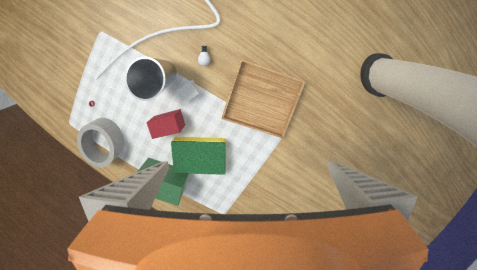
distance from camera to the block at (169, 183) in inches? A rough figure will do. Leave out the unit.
17
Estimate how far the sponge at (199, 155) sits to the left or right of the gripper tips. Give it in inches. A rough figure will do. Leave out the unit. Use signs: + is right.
-4
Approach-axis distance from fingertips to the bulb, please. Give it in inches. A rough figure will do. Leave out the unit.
11
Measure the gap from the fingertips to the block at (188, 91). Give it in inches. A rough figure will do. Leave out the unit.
12
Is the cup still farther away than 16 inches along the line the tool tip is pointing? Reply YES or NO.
NO.
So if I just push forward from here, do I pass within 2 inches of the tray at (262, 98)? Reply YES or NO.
YES.
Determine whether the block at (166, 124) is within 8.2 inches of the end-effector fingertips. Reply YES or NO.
NO.
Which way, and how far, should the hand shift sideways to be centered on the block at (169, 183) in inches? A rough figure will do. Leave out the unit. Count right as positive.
-6
